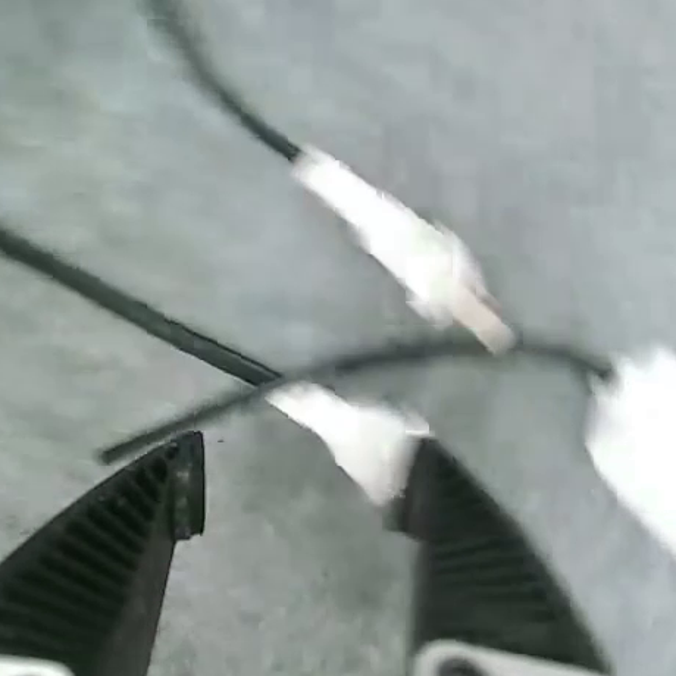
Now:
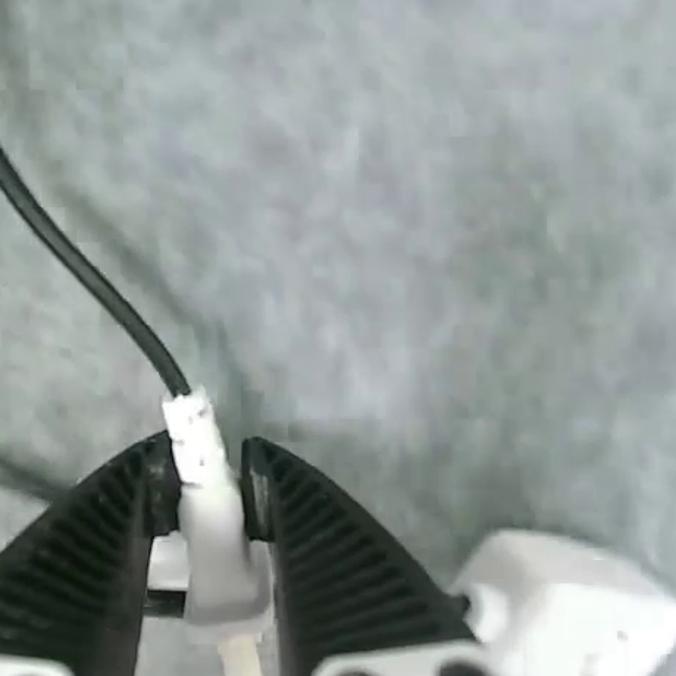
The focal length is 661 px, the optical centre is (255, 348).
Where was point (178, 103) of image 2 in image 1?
[396, 46]
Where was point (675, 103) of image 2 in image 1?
out of view
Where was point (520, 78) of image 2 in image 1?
[653, 34]
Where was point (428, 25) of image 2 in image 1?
out of view
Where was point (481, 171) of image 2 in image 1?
[618, 107]
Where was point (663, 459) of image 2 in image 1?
out of view
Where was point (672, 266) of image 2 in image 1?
out of view
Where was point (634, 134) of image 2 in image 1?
out of view
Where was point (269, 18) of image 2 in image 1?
out of view
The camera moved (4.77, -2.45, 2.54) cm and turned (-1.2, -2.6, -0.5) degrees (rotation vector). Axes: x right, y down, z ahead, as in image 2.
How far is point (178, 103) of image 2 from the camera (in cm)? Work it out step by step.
Match in image 1: (396, 46)
Lens distortion: small
Corrected for the turn = (396, 46) rotated by (1.2, 2.6, 0.5) degrees = (432, 27)
Parallax in x = 432 - 178 = 254 px
Pixels from centre = 432 - 255 = 177 px
Depth = (focal length · move right - pixels from centre · move ahead) / parallax = (661 · 4.77 - 177 · 2.54) / 254 = (3152.97 - 449.58) / 254 = 2703.39 / 254 = 10.6 cm
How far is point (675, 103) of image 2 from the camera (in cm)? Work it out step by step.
Match in image 1: out of view, so can't triangulate
Depth ≈ 11.5 cm
